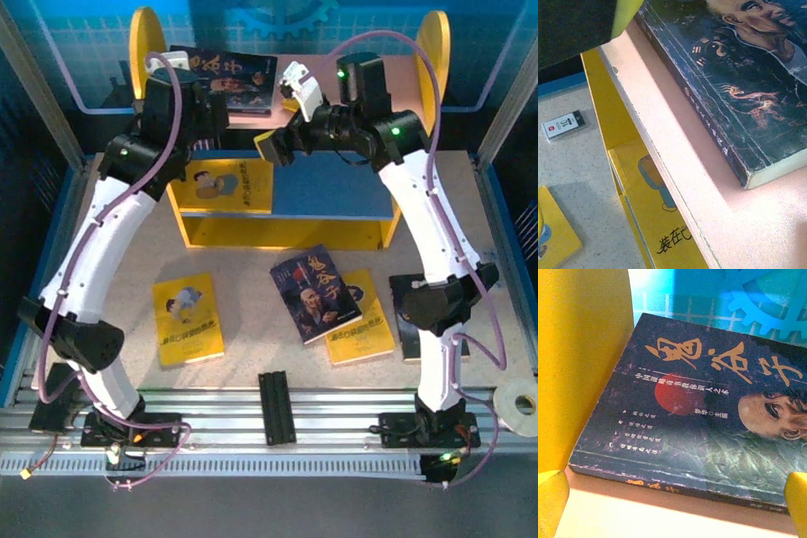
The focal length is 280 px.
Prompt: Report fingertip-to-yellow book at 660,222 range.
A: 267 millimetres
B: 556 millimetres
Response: A: 267 millimetres

